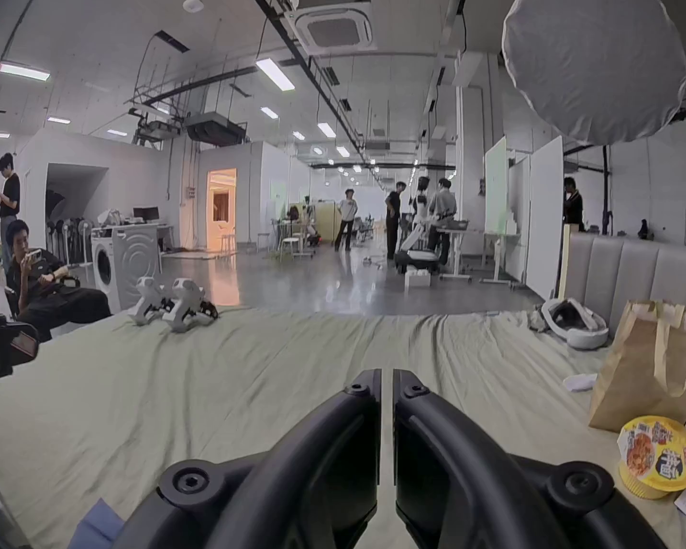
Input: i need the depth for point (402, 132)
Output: 6.96 meters
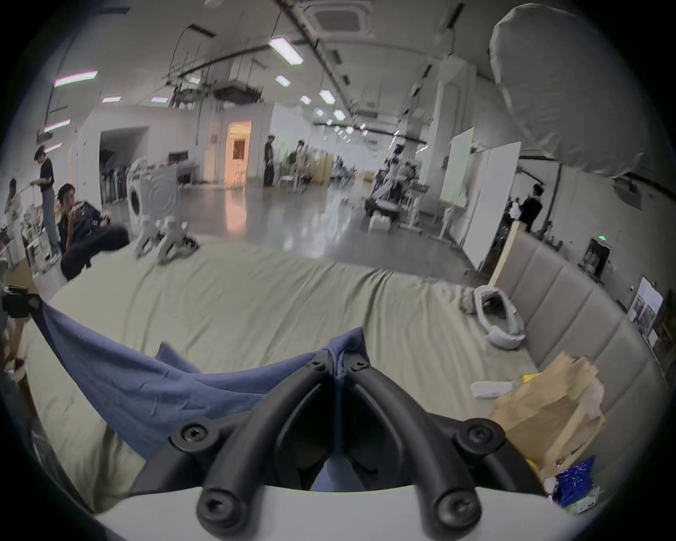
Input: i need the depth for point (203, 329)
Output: 0.44 meters
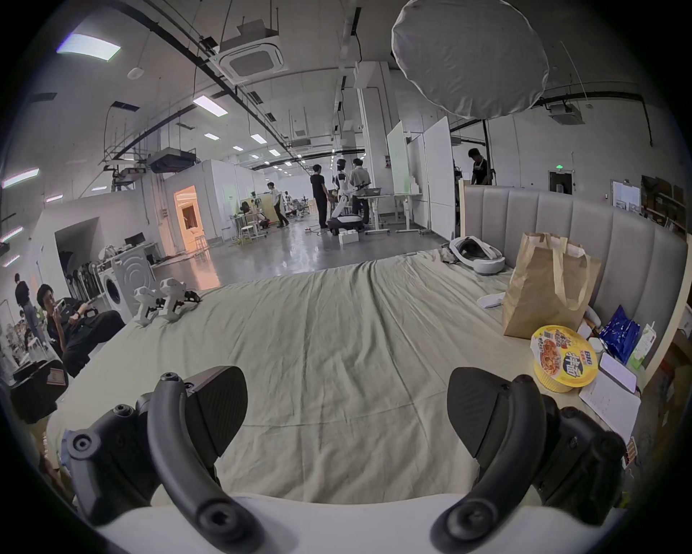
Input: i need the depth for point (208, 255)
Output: 4.74 meters
